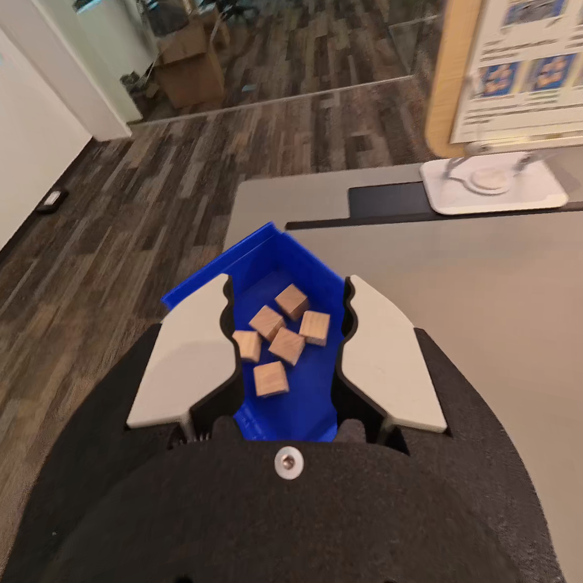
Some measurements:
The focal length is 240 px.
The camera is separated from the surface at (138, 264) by 1.58 meters.
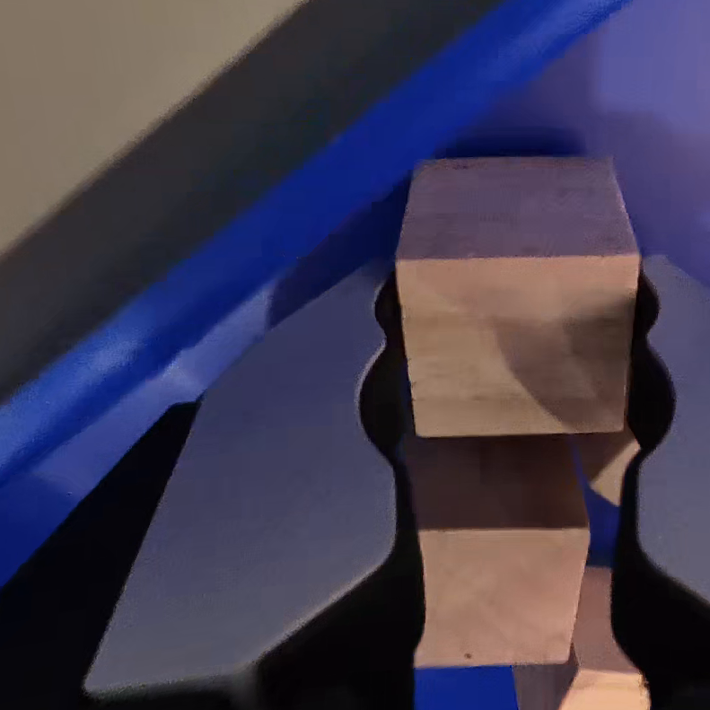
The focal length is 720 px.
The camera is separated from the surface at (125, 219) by 0.16 meters.
